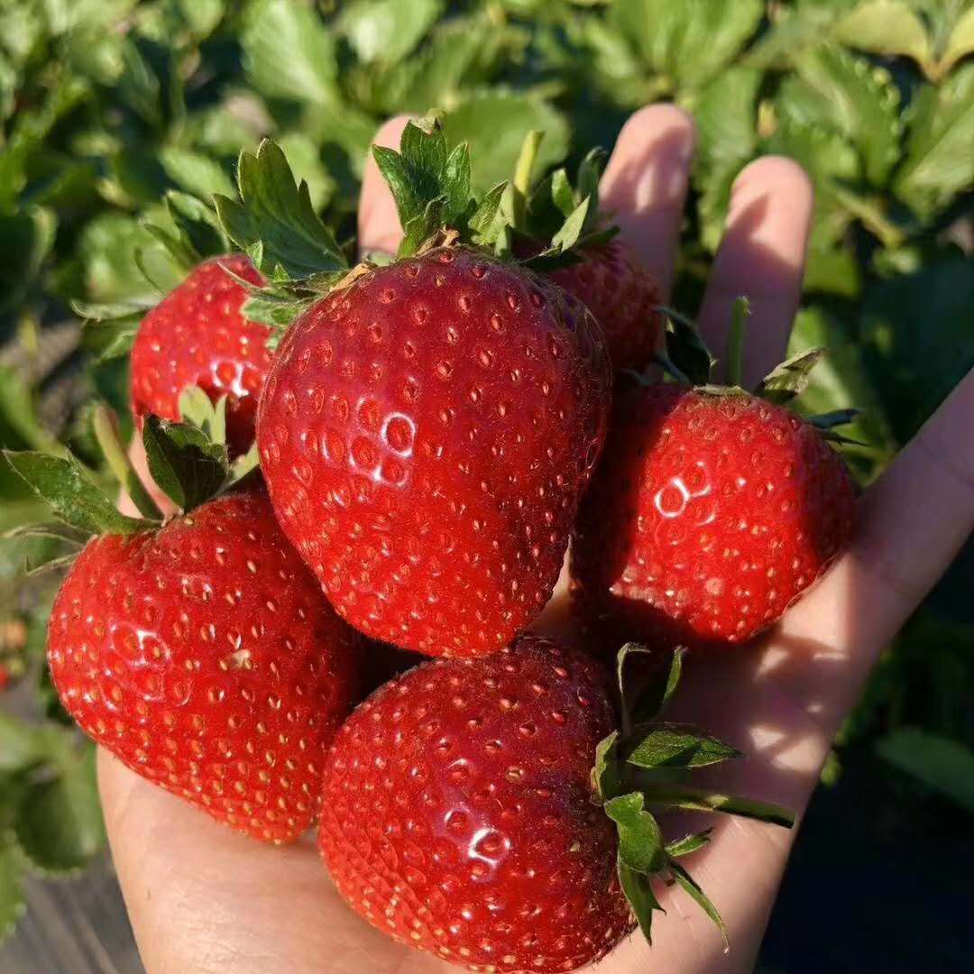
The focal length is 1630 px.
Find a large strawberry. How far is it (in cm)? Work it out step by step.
Pixel: (433, 426)
Edge pixels: (428, 133), (436, 652)
Apparent size = sqrt((436 - 428)^2 + (652 - 133)^2) = 519 px
Actual size ≈ 6.6 cm
Depth = focal length * actual size / apparent size = 1630 * 6.6 / 519 = 20.7 cm
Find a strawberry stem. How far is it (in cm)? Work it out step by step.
Pixel: (122, 463)
Edge pixels: (95, 408), (151, 519)
Apparent size = sqrt((151 - 95)^2 + (519 - 408)^2) = 124 px
Actual size ≈ 1.7 cm
Depth = focal length * actual size / apparent size = 1630 * 1.7 / 124 = 22.3 cm
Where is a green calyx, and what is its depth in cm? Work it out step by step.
Pixel: (662, 786)
Edge pixels: (642, 646), (650, 941)
Apparent size = sqrt((650 - 642)^2 + (941 - 646)^2) = 295 px
Actual size ≈ 3.8 cm
Depth = focal length * actual size / apparent size = 1630 * 3.8 / 295 = 21.0 cm
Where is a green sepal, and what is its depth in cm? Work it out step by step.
Pixel: (278, 219)
Edge pixels: (240, 157), (315, 275)
Apparent size = sqrt((315 - 240)^2 + (275 - 157)^2) = 140 px
Actual size ≈ 1.9 cm
Depth = focal length * actual size / apparent size = 1630 * 1.9 / 140 = 22.1 cm
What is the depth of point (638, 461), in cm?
23.1
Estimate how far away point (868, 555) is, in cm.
26.3
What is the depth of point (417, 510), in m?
0.20
